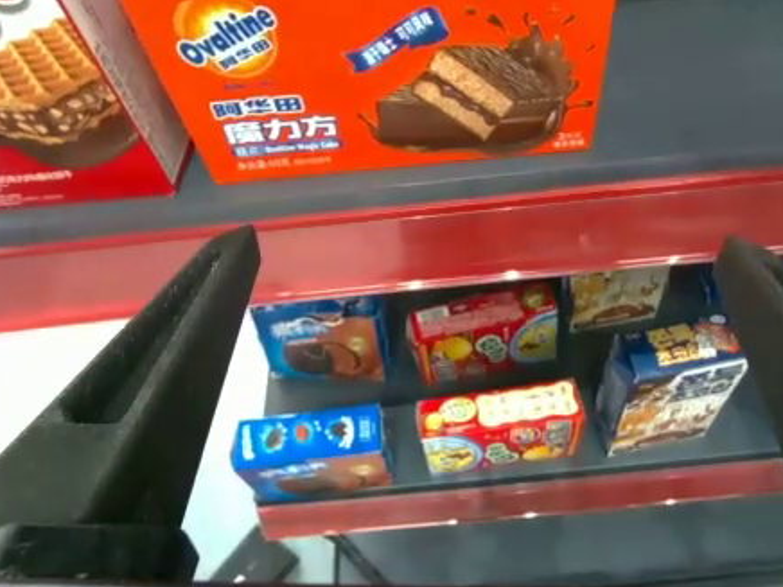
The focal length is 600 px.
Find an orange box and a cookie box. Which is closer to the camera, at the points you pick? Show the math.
Orange box: pixel (378, 61), depth ≈ 22.4 cm
Cookie box: pixel (501, 428), depth ≈ 54.9 cm
Compare the depths: 22.4 < 54.9
Closer to the camera: orange box
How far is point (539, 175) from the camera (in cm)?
25.9
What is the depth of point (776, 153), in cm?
26.0
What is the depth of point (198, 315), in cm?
9.7
